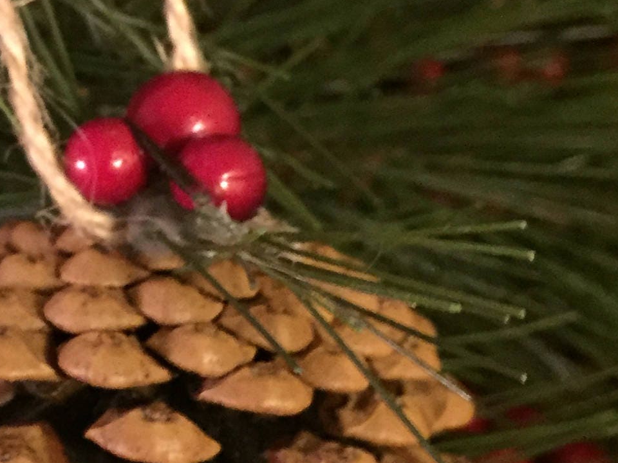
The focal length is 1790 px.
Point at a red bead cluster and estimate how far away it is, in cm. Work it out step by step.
Position in the image: (176, 133)
Endpoints: (68, 143), (255, 150)
Size in pixels = √((255 − 68)² + (150 − 143)²) = 187 px
True size ≈ 2.1 cm
Distance = focal length × true size / size in pixels = 1790 × 2.1 / 187 = 20.1 cm
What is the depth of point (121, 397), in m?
0.196
